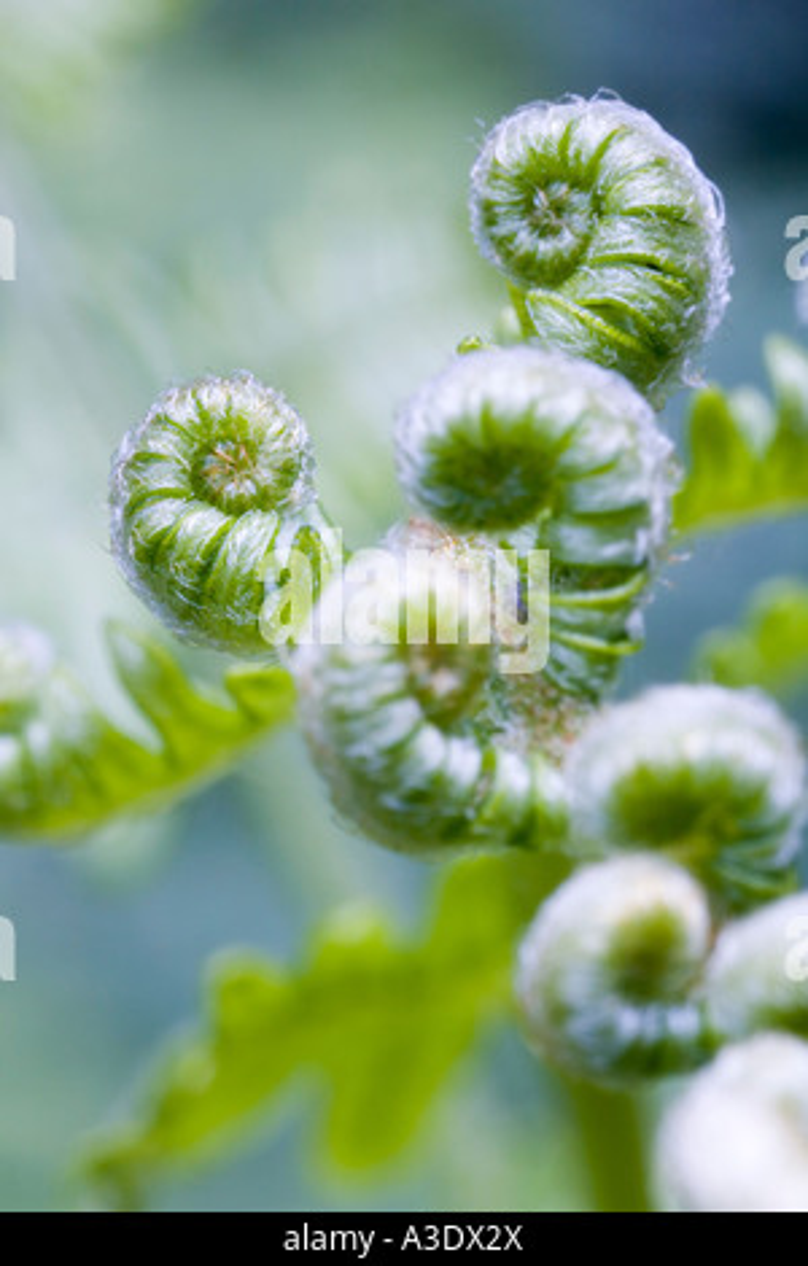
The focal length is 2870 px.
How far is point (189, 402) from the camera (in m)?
0.102
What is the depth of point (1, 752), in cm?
12.4
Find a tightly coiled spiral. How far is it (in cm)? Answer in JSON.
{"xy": [550, 488], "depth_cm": 9.6}
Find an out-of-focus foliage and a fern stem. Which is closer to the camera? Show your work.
Out-of-focus foliage: at (338, 1030), depth ≈ 15.5 cm
Fern stem: at (612, 1146), depth ≈ 13.3 cm
Depths: 13.3 < 15.5
Closer: fern stem
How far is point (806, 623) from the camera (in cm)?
16.2
